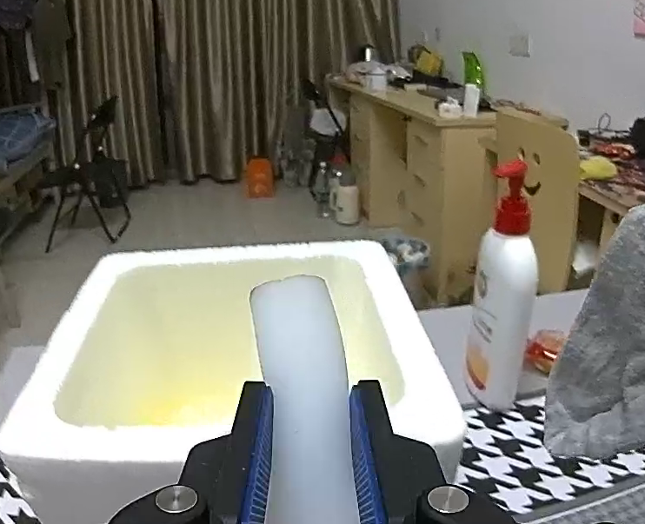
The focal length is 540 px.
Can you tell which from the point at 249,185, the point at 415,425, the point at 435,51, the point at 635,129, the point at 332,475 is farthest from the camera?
the point at 249,185

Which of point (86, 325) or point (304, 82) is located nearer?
point (86, 325)

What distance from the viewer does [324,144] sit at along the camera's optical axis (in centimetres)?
320.6

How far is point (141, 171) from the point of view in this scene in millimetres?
3670

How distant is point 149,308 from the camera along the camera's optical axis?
0.312 meters

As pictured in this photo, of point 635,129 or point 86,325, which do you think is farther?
point 635,129

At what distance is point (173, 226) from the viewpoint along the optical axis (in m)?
3.000

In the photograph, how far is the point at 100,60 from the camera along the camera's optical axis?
3316 mm

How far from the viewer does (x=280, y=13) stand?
136.35 inches

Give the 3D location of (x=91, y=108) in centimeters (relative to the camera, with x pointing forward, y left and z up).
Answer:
(342.6, 162.6, 108.7)

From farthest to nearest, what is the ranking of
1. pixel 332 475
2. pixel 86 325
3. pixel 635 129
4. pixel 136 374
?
pixel 635 129
pixel 136 374
pixel 86 325
pixel 332 475

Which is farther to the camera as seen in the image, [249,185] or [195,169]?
[195,169]

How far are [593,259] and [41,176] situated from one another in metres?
3.274

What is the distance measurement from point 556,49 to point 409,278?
112.7 cm

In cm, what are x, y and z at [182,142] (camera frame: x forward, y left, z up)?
(367.2, 99.4, 85.6)

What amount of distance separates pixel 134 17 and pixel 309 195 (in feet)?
5.760

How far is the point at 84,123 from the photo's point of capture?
11.330 feet

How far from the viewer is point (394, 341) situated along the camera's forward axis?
231 mm

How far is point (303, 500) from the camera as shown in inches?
4.31

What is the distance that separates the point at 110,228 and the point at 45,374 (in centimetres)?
299.0

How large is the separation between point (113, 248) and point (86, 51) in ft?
5.206

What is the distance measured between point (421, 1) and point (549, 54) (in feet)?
4.837

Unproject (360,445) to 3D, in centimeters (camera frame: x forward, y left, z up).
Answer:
(10.0, -0.7, -3.6)
